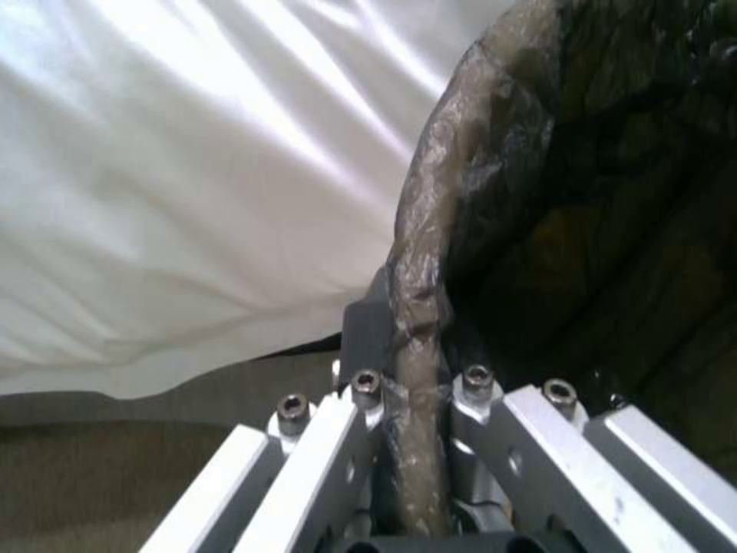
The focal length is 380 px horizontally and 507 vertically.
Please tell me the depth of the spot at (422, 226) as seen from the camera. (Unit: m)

Its depth is about 0.112 m.

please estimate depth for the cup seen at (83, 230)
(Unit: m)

This photo doesn't show any cup.

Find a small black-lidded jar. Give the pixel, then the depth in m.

I don't see any small black-lidded jar in this image.

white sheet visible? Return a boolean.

true

